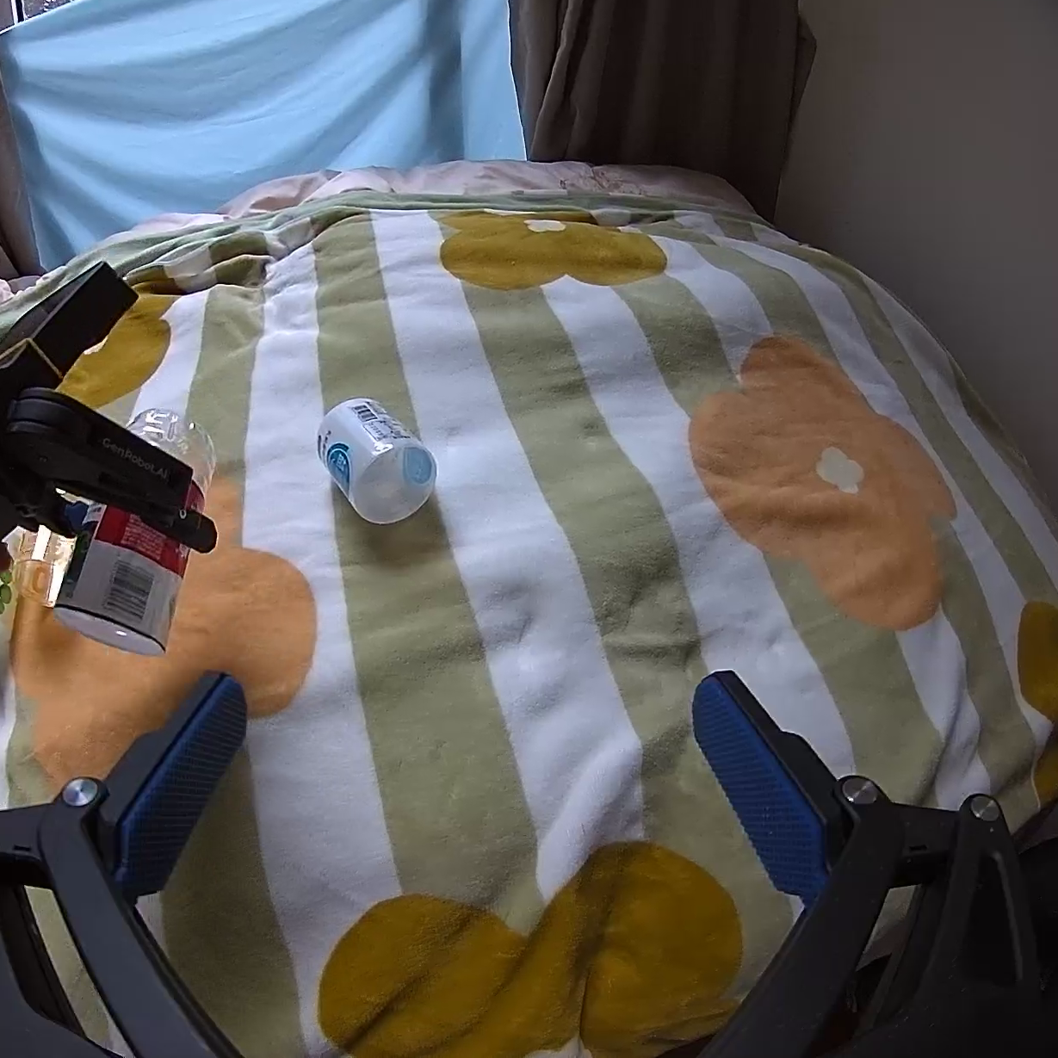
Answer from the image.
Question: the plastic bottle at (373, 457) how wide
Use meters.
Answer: Just about 0.055 meters.

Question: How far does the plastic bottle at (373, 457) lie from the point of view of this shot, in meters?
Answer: Approximately 0.311 meters.

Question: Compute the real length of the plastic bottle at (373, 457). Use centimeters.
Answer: Around 8.9 centimeters long.

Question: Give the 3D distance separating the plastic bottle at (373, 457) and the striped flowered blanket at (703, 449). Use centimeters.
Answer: Close to 24.4 centimeters.

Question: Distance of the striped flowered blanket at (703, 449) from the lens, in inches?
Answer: Roughly 14.6 inches from the viewpoint.

